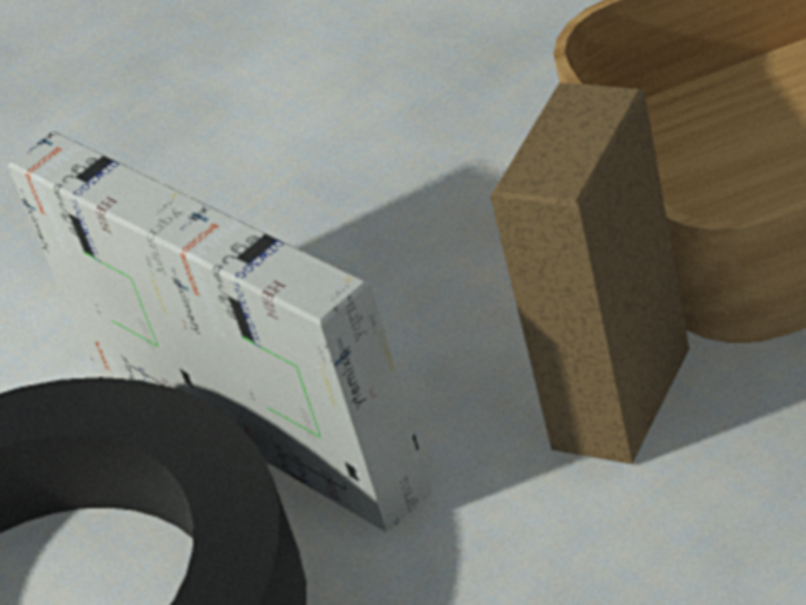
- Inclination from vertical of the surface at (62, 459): 0 deg
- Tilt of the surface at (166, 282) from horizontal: 90 deg
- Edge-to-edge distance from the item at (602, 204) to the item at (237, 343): 2.7 centimetres
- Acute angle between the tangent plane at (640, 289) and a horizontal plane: 90 deg
